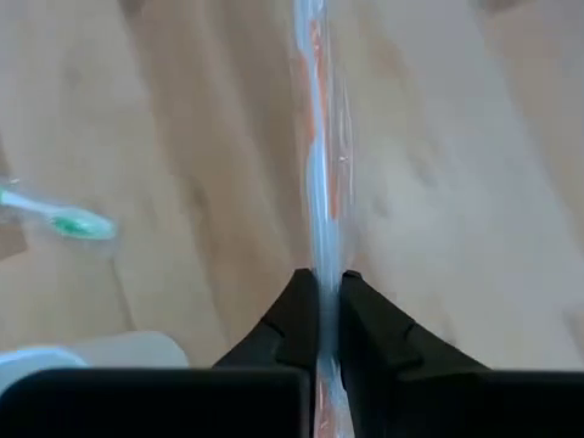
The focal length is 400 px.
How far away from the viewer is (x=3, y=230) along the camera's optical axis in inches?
8.32

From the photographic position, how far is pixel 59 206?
0.690 ft

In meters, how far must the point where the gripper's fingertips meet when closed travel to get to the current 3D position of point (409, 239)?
0.096

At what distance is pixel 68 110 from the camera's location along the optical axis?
21.6 cm

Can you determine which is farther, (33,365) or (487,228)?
(487,228)

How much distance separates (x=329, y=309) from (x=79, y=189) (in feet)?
0.570

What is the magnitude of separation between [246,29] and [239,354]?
19.5 cm

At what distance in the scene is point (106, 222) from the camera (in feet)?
0.671

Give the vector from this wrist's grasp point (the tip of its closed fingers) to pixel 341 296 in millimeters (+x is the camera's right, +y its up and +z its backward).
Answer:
(1, 2, 19)

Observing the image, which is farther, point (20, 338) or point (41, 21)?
point (41, 21)

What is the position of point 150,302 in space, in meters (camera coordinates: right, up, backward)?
(-0.072, -0.042, -0.200)

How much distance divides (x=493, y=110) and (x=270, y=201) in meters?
0.120

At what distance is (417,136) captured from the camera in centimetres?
19.7

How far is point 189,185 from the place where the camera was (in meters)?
0.205

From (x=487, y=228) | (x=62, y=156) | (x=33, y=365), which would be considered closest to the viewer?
(x=33, y=365)

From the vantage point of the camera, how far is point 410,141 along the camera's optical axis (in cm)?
19.8

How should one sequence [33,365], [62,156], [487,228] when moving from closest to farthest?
[33,365]
[487,228]
[62,156]

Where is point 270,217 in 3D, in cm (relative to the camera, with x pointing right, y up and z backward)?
(-1.1, 0.1, -20.0)

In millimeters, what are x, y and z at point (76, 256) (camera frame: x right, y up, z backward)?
(-114, -20, -206)

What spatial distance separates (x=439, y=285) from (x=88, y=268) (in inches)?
7.01

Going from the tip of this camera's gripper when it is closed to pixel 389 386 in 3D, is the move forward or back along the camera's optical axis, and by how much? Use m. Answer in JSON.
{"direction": "back", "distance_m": 0.049}

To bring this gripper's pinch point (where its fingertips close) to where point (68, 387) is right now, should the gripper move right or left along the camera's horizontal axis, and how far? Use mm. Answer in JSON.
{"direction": "left", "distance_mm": 30}

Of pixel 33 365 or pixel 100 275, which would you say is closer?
pixel 33 365

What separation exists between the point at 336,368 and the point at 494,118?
16.0 cm

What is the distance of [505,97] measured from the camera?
0.196 m

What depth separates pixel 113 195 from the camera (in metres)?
0.208
